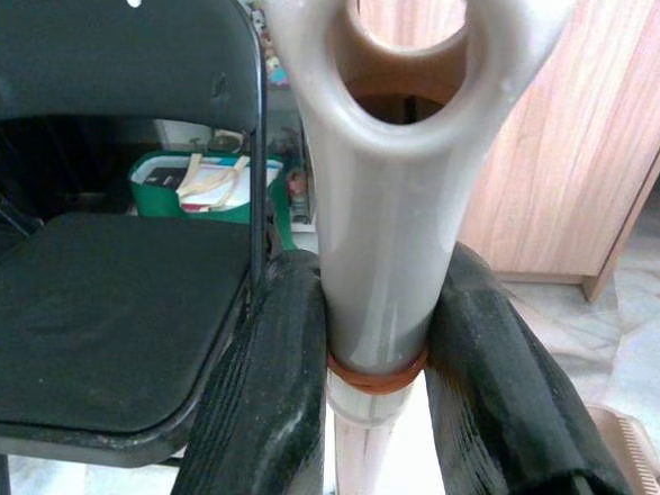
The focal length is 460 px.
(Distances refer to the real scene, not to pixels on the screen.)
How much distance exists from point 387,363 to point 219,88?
53.2 cm

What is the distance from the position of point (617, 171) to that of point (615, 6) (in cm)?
30.2

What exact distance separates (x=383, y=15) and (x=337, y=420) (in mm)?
738

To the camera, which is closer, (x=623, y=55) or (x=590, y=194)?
(x=623, y=55)

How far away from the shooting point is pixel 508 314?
69mm

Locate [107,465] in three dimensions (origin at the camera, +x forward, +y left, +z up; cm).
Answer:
(46.1, 22.1, -21.7)

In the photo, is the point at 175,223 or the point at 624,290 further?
the point at 624,290

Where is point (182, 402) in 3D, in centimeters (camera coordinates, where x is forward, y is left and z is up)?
(48.1, 15.3, -16.1)

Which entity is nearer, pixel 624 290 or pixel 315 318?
pixel 315 318

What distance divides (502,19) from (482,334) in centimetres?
4.3

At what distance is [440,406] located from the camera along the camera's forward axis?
7.6 centimetres

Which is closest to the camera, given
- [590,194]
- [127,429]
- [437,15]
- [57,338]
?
[127,429]

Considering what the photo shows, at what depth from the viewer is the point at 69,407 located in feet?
1.571

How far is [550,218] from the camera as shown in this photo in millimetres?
936

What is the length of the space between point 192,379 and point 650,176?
0.871 meters

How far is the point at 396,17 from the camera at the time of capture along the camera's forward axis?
0.715m

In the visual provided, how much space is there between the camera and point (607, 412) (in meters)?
0.795

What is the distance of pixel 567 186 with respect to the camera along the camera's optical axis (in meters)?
0.881

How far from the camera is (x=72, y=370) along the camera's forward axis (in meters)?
0.514

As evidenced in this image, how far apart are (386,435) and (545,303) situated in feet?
3.564

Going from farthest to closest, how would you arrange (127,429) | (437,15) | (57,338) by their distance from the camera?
(437,15) > (57,338) > (127,429)

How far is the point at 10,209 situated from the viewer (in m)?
0.732

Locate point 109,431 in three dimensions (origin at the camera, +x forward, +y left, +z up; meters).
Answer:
(0.456, 0.217, -0.181)
